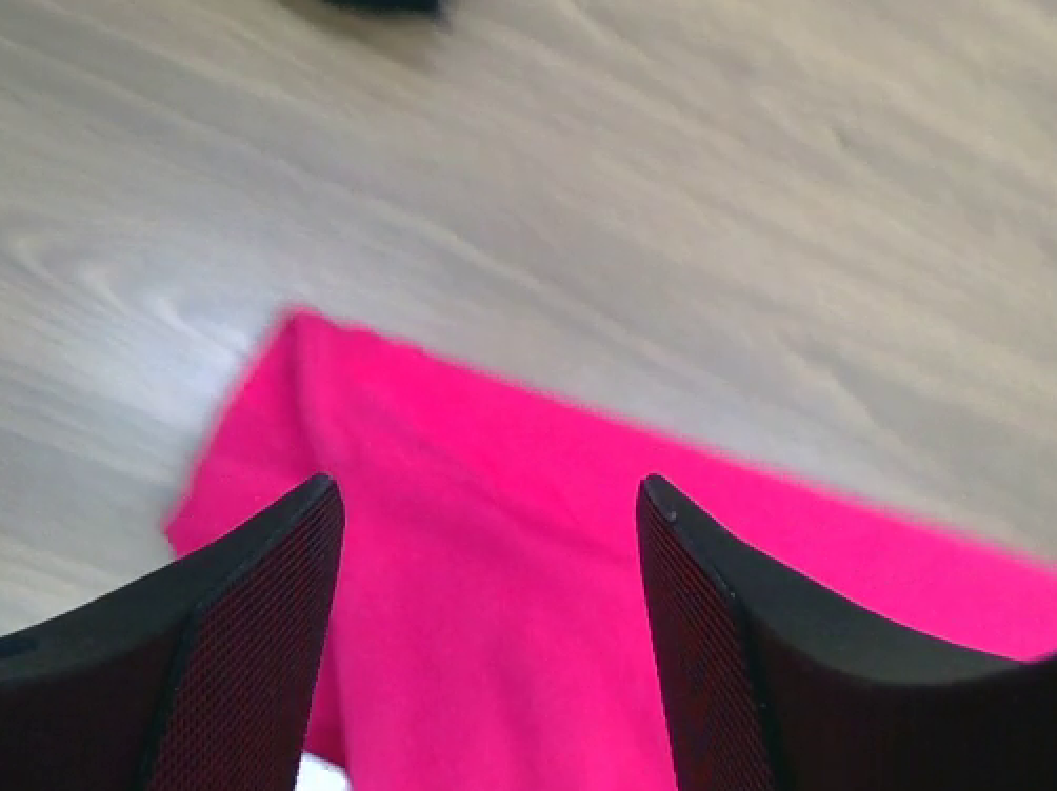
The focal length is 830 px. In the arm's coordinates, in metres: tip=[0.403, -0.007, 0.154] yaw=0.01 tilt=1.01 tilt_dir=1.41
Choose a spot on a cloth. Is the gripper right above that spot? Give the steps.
Cloth: pixel (487, 707)
Going straight down, the gripper lands at: (397, 478)
Error right in the image ~ 0.034 m
Error up in the image ~ -0.081 m
Image right, in the arm's axes = (cos(yaw), sin(yaw)) = (cos(0.01), sin(0.01)) = (1.000, 0.010)
Image up, in the arm's axes = (-sin(yaw), cos(yaw)) = (-0.010, 1.000)
Move = error right * image right + error up * image up = 0.034 * (1.000, 0.010) + (-0.081) * (-0.010, 1.000) = (0.035, -0.081) m
Target = tip + move = (0.403, -0.007) + (0.035, -0.081) = (0.438, -0.088) m
Length of the move = sqrt(0.035**2 + (-0.081)**2) = 0.088 m
Lined up (within 0.02 m)? 0.088 >= 0.02, so no
